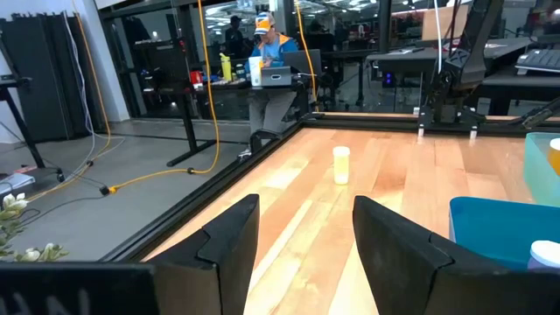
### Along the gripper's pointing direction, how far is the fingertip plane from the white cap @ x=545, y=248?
92 mm

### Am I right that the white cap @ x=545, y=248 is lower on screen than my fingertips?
yes

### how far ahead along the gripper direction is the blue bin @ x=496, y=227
156 mm

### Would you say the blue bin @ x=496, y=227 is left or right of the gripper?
right

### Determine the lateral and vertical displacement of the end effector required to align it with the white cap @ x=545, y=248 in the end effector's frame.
201 mm right, then 89 mm down

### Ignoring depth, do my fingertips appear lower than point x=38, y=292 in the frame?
no

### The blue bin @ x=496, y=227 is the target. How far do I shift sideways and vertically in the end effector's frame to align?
213 mm right, then 110 mm down

